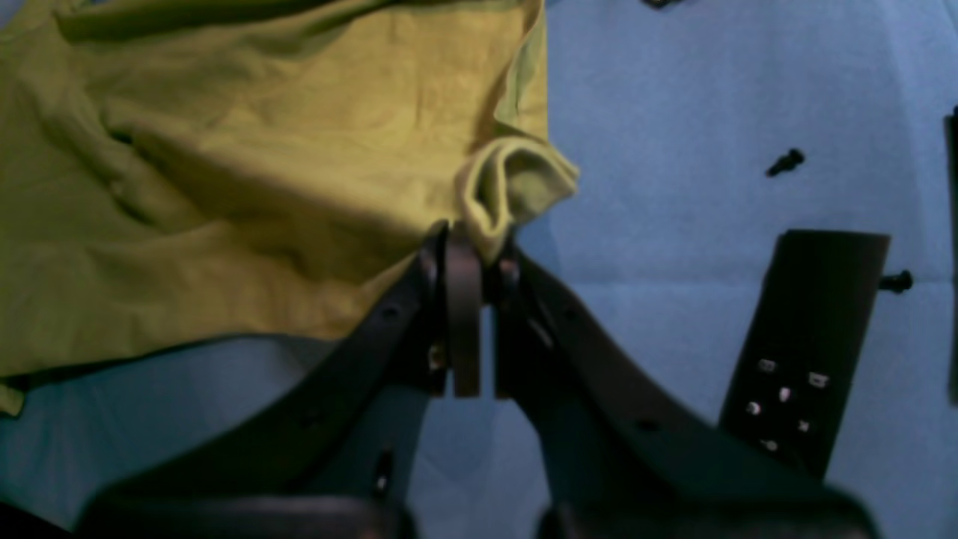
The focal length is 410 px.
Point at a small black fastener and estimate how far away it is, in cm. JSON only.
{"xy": [793, 158], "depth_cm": 21.5}
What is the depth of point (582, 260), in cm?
22.4
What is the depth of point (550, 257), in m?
0.23
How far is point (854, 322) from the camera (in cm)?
17.6
